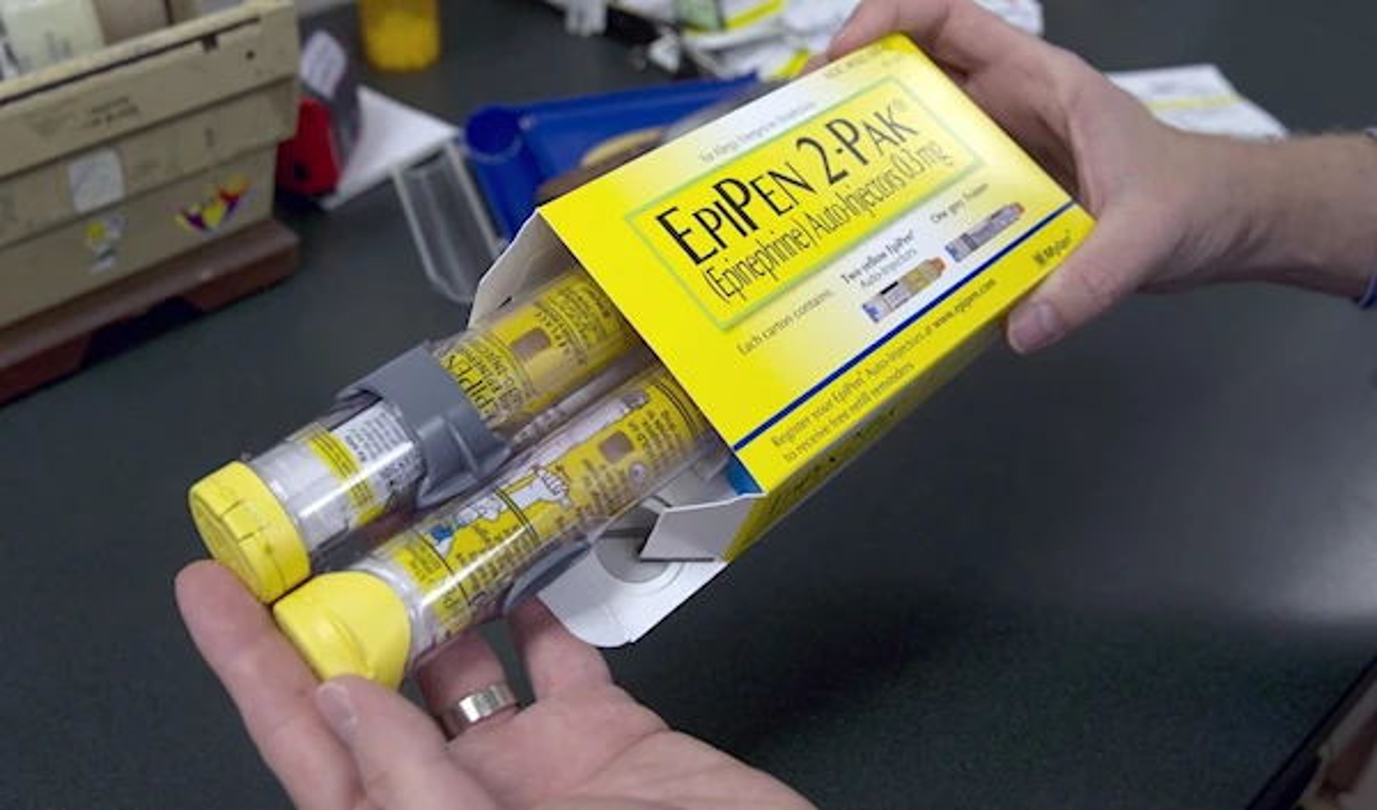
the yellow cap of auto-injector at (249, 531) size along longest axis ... 0.034 m
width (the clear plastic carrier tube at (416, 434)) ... 0.037 m
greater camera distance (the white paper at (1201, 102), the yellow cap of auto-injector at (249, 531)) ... the white paper
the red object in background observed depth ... 0.674 m
